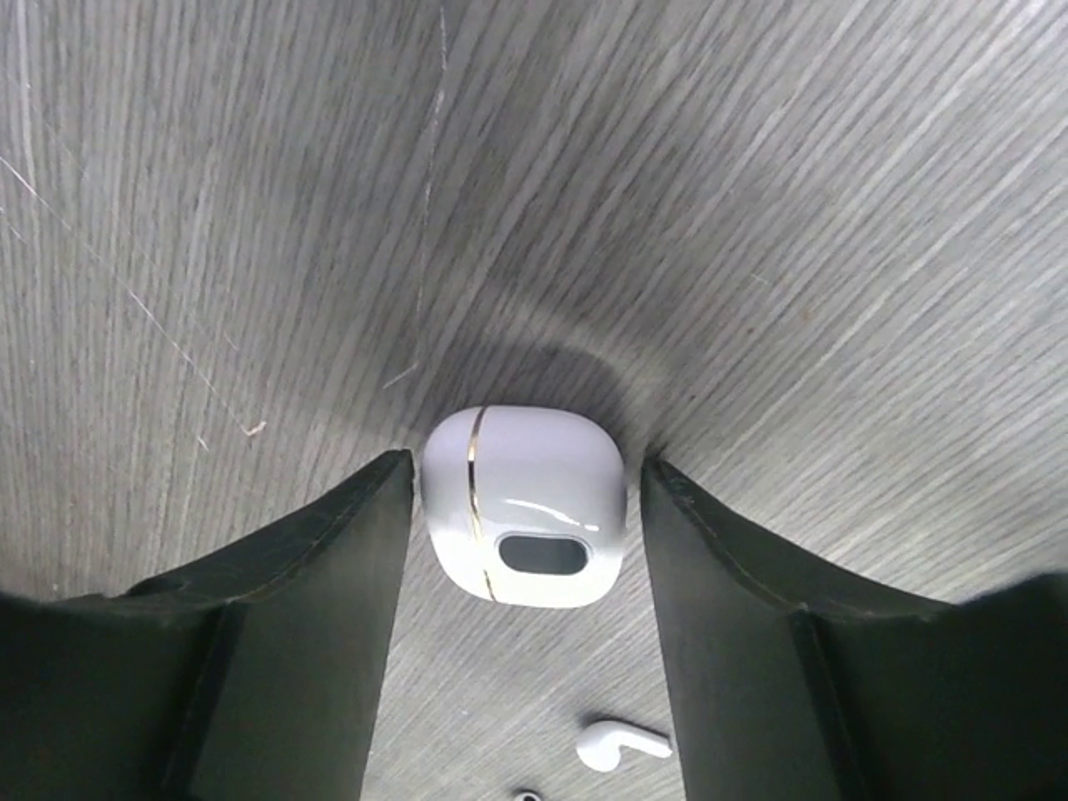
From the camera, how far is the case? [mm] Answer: 129
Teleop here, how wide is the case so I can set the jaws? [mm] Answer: 43
